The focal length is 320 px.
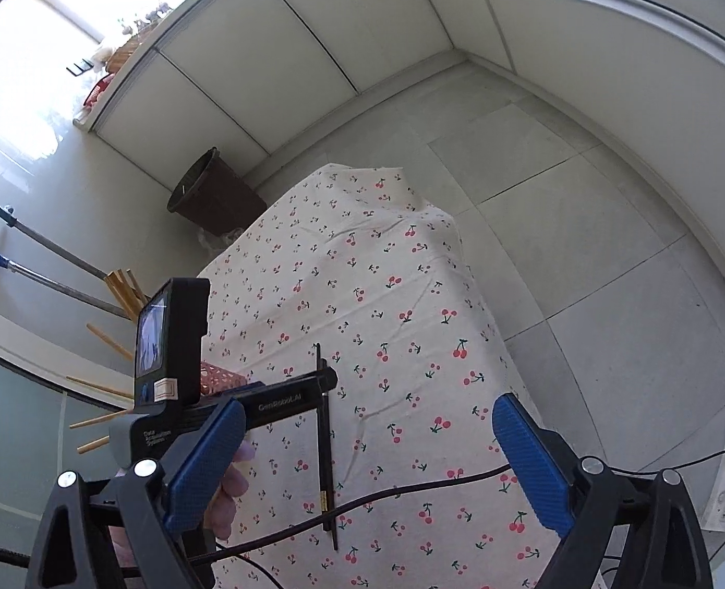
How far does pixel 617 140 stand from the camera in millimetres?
444

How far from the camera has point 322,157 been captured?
1.094 m

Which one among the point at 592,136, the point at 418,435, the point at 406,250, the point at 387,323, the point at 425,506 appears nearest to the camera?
the point at 425,506

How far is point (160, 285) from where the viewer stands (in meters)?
0.897

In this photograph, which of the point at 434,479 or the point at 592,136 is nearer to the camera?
the point at 434,479

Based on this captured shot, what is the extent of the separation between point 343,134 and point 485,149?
587mm

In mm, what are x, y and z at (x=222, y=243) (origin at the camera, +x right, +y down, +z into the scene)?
(-483, -179, 1033)

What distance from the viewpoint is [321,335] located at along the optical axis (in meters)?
0.356

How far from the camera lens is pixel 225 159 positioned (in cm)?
108.9

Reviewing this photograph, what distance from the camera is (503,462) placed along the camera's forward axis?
0.203m

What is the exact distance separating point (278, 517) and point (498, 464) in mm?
238

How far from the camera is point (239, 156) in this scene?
1.100m

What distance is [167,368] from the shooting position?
15.4 centimetres

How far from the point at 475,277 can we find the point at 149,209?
1108 mm

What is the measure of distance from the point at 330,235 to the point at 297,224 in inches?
3.26

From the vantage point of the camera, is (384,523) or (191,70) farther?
(191,70)

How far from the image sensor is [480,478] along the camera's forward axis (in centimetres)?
20.7

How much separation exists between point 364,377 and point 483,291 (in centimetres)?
35.0

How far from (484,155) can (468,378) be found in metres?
0.650

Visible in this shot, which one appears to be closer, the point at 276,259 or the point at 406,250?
the point at 406,250

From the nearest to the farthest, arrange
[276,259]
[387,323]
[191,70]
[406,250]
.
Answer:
[387,323]
[406,250]
[276,259]
[191,70]

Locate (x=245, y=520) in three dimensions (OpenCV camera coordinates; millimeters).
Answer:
(-143, 267, 295)

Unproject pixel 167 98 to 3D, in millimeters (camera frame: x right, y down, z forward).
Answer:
(-680, -692, 811)
